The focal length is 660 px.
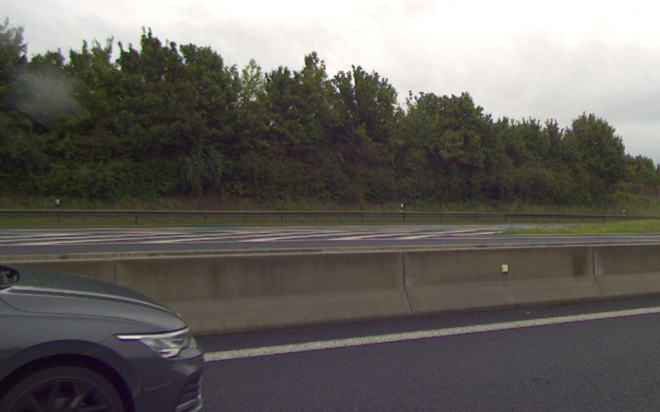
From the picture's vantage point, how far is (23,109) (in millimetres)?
39765

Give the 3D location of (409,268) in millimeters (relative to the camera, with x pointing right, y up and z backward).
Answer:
(1037, -769, -8492)

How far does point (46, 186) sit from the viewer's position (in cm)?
3874

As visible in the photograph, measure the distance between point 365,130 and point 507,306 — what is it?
47.3 metres

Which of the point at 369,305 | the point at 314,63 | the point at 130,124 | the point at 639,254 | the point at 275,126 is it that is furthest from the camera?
the point at 314,63

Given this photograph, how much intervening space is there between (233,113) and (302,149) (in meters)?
6.08

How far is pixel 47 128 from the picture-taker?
131ft

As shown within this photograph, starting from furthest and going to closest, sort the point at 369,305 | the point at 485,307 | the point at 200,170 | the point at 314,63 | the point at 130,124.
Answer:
the point at 314,63 > the point at 200,170 > the point at 130,124 > the point at 485,307 > the point at 369,305

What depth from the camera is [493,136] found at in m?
62.4

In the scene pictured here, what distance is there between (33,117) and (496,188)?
1612 inches

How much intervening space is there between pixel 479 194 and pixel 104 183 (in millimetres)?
34686

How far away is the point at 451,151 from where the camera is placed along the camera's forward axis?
191 feet

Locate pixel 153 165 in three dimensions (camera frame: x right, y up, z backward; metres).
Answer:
(-11.08, 2.43, -42.32)

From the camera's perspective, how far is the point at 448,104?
60.4 m

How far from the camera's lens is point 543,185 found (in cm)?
6773

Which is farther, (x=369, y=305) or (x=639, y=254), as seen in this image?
(x=639, y=254)

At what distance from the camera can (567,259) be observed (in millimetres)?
9817

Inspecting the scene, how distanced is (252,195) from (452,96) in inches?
977

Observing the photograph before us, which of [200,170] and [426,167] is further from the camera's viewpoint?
[426,167]

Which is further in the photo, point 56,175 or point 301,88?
point 301,88

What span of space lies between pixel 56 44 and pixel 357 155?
23104 mm

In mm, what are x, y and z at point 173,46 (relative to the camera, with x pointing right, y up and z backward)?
(-10328, 10217, -44446)

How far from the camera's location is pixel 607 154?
73138mm
